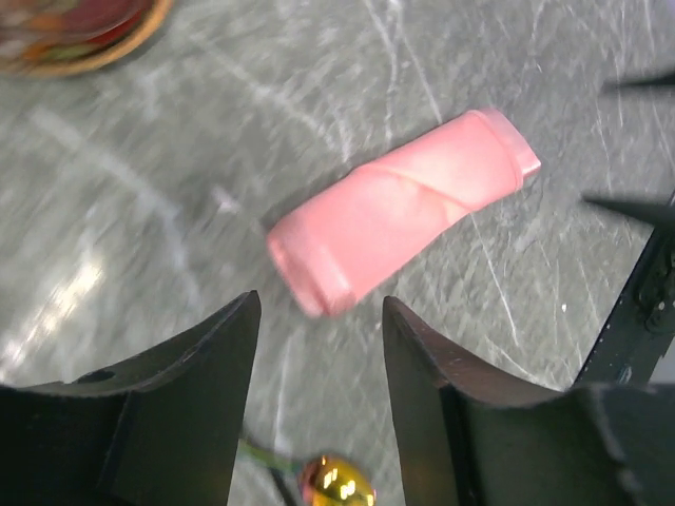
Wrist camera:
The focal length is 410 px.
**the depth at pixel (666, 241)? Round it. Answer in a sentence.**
That's 53 centimetres.

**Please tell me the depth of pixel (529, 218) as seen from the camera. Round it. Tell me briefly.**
Estimated at 43 centimetres.

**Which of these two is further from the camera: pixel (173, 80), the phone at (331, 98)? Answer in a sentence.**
The camera can't see the phone from here.

